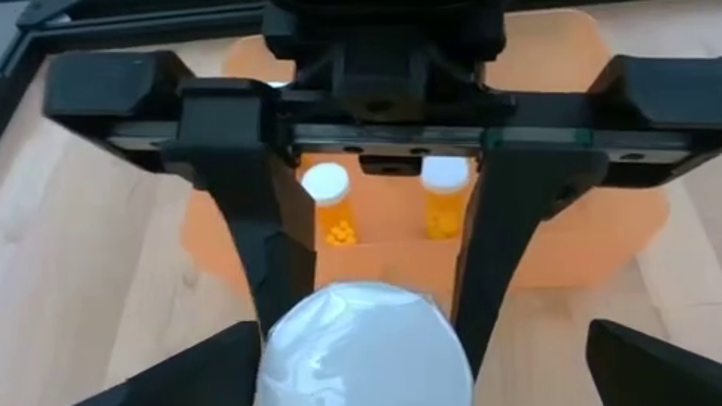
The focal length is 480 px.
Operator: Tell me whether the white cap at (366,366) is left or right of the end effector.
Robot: left
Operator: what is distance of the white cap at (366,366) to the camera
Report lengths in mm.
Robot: 99
